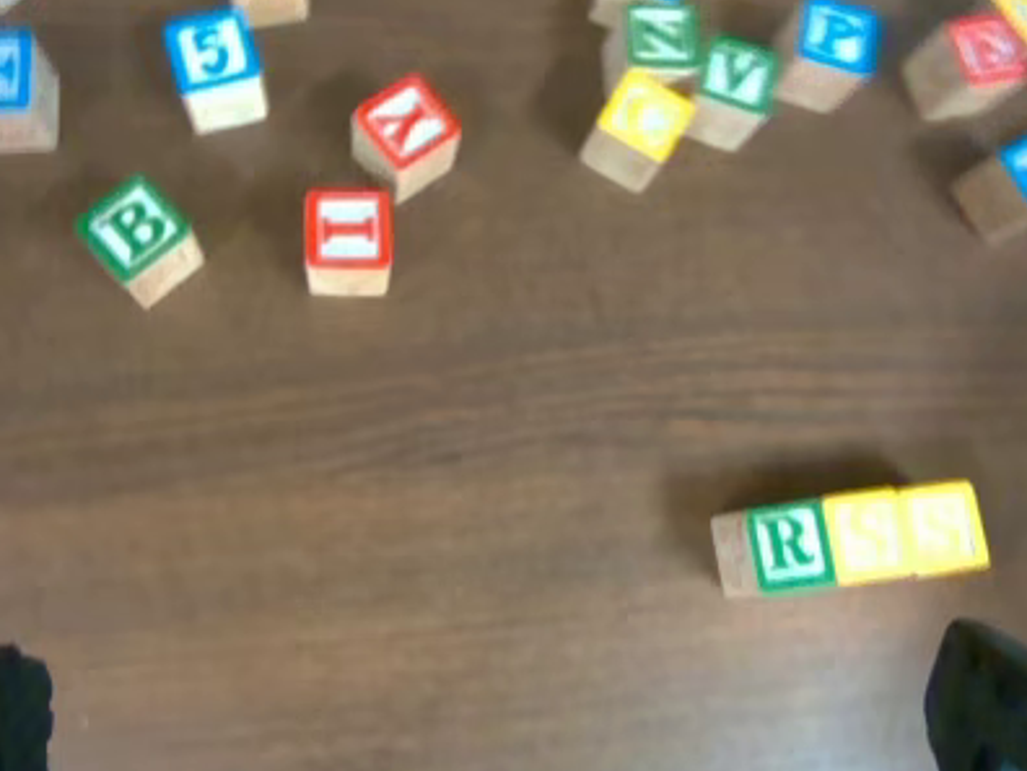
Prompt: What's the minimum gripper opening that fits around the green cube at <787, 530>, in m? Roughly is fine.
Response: approx. 0.03 meters

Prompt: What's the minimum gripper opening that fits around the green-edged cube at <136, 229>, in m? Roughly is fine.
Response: approx. 0.03 meters

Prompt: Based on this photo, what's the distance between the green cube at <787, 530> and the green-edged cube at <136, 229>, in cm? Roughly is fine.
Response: approx. 25 centimeters

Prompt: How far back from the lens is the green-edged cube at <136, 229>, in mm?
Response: approx. 293 millimeters

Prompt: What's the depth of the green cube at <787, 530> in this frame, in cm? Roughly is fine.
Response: approx. 30 centimeters

